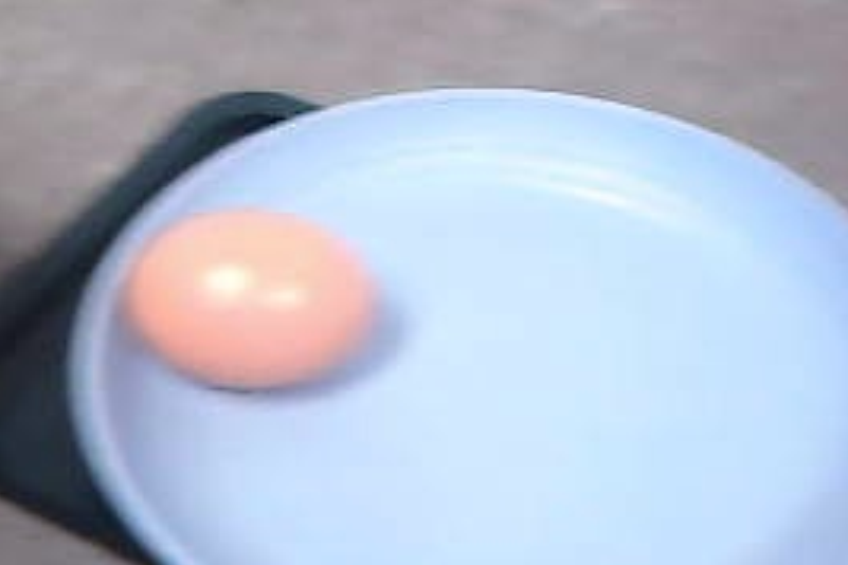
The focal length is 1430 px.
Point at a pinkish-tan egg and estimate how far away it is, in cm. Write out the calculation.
Location: (252, 296)
Edges: (125, 299), (373, 299)
Apparent size = 373 − 125 = 248 px
Actual size ≈ 5.9 cm
Depth = focal length × actual size ÷ apparent size = 1430 × 5.9 ÷ 248 = 34.0 cm
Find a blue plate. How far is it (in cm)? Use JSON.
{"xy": [639, 417], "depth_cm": 35.2}
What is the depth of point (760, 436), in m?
0.35
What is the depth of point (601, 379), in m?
0.36
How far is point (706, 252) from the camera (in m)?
0.39
